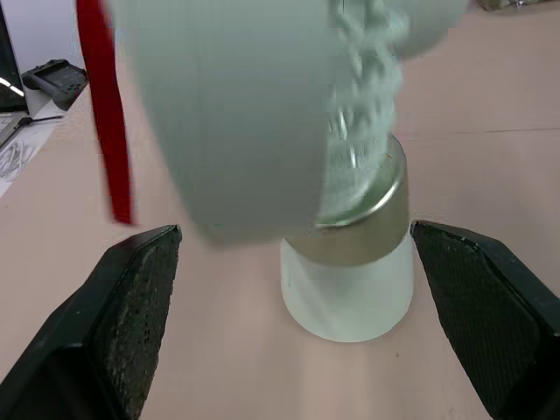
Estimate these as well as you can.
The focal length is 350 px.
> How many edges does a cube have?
A cube has 12 edges.
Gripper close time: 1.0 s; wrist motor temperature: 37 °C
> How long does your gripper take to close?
My gripper takes 1.0 s to close.
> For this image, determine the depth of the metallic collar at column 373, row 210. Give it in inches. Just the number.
5.0
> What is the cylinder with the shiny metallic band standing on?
A pinkish-beige tabletop.
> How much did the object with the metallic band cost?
Can't tell from the photo.
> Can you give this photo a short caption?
Gripper reaching toward a pale, metal-banded cylinder
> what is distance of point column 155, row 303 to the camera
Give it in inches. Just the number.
3.1
